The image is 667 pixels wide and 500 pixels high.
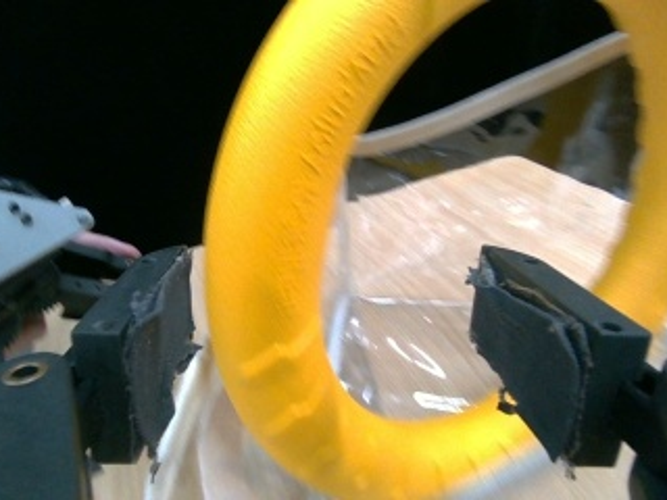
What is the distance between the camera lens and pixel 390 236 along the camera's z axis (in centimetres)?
47.6

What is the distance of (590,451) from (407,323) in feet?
0.957

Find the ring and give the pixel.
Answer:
[290,313]

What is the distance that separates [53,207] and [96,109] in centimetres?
81.1

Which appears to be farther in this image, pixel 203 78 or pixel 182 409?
pixel 203 78

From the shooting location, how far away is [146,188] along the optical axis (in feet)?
3.251

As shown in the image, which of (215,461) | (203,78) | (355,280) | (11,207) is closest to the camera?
(11,207)

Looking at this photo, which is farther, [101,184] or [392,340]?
[101,184]

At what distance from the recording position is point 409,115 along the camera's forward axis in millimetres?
1309

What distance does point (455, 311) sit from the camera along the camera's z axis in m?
0.379

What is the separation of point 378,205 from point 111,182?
708mm

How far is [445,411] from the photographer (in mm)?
302

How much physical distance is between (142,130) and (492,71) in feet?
3.066

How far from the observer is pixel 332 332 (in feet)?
1.201

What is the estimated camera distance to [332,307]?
39.3 centimetres

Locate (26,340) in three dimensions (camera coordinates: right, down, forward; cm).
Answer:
(-16.8, 5.0, 23.2)

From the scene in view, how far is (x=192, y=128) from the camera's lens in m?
0.931

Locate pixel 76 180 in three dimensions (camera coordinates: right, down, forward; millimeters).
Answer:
(-566, -153, 946)
